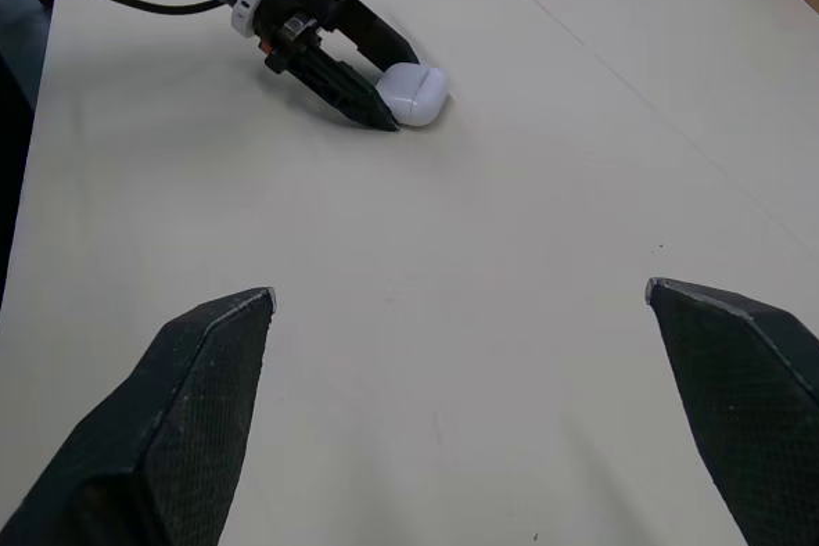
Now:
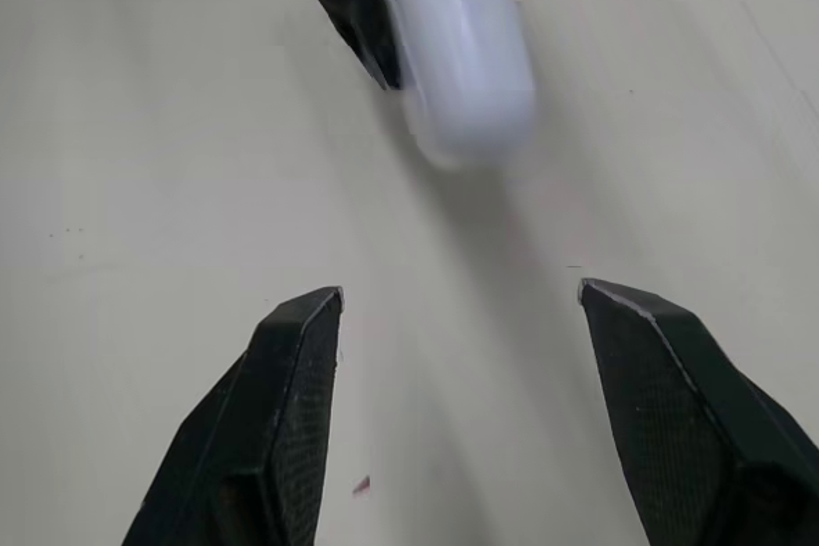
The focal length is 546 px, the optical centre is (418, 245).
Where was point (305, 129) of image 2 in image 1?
[427, 307]
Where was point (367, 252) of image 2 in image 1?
[486, 392]
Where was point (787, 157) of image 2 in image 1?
[783, 302]
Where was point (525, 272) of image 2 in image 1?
[607, 399]
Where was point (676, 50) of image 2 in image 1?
[680, 234]
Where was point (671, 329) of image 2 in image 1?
on the gripper
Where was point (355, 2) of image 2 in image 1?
moved
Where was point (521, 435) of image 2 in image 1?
[632, 525]
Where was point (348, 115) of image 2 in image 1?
[456, 295]
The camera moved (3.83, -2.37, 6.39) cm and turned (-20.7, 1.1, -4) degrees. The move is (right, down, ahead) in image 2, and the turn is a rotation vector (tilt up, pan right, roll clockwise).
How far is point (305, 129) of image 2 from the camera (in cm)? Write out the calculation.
Same point in image 1: (427, 307)
Lens distortion: small
Without the rotation = (427, 307) rotated by (20.7, -1.1, 4) degrees = (419, 107)
Parallax in x = 419 - 305 = 114 px
Pixels from centre = 419 - 418 = 1 px
Depth = (focal length * move right - pixels from centre * move ahead) / parallax = (546 * 3.83 - 1 * 6.39) / 114 = (2091.18 - 6.39) / 114 = 2084.79 / 114 = 18.3 cm
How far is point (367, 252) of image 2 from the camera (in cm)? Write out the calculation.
Same point in image 1: (486, 392)
Lens distortion: small
Without the rotation = (486, 392) rotated by (20.7, -1.1, 4) degrees = (470, 195)
Parallax in x = 470 - 367 = 103 px
Pixels from centre = 470 - 418 = 52 px
Depth = (focal length * move right - pixels from centre * move ahead) / parallax = (546 * 3.83 - 52 * 6.39) / 103 = (2091.18 - 332.28) / 103 = 1758.9 / 103 = 17.1 cm
